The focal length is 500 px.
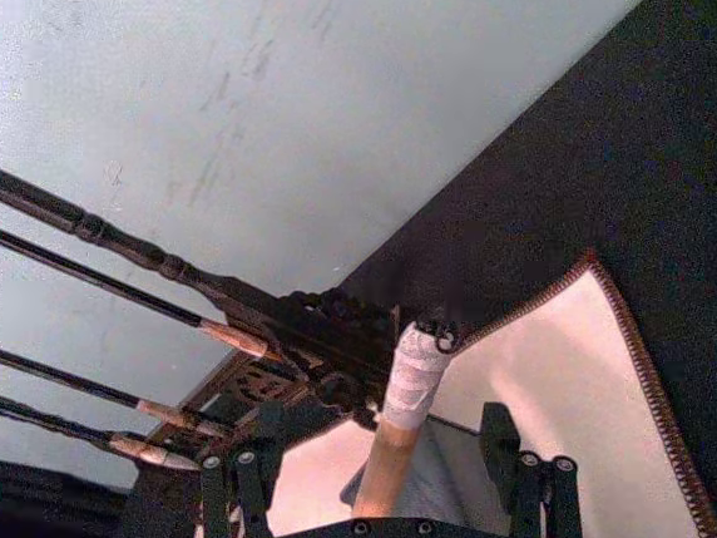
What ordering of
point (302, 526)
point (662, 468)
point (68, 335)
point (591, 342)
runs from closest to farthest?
1. point (662, 468)
2. point (591, 342)
3. point (302, 526)
4. point (68, 335)

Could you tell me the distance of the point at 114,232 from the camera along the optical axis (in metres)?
0.231

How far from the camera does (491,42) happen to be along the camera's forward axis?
315 millimetres

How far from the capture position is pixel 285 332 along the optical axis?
26.4cm

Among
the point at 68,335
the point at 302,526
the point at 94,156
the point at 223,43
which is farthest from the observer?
the point at 68,335

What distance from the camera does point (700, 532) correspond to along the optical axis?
0.504ft

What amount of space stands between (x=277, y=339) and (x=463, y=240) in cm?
14.9

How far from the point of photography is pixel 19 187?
0.701 feet

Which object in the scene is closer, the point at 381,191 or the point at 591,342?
the point at 591,342

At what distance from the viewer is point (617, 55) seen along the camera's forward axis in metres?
0.282

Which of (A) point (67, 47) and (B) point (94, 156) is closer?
(A) point (67, 47)

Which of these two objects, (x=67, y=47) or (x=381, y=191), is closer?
(x=67, y=47)

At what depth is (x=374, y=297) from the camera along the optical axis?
1.360 feet

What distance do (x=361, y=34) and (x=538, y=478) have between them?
0.282 metres

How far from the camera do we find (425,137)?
370mm

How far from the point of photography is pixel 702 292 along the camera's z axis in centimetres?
18.5

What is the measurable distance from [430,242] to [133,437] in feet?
0.943

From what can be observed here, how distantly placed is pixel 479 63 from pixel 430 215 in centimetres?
11.8

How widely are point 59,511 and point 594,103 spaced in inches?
43.81

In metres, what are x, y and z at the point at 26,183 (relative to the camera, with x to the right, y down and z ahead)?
(-0.147, -0.038, 0.217)

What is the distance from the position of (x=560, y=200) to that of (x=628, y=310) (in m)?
0.087

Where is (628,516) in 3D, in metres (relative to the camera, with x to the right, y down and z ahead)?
(0.095, 0.087, 0.173)

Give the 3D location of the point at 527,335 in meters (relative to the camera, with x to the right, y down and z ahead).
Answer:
(0.085, 0.033, 0.247)
